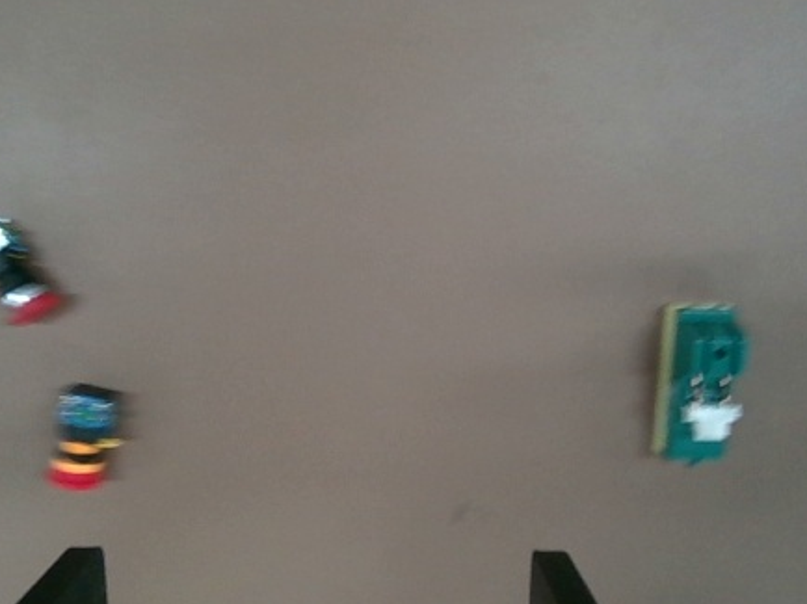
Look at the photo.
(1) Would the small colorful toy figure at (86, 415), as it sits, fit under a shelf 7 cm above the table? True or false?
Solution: True.
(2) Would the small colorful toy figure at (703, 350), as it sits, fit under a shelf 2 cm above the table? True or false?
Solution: False.
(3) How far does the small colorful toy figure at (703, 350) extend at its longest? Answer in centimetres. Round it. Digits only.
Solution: 13
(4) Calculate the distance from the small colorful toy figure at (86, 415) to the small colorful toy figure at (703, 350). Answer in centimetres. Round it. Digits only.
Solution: 46
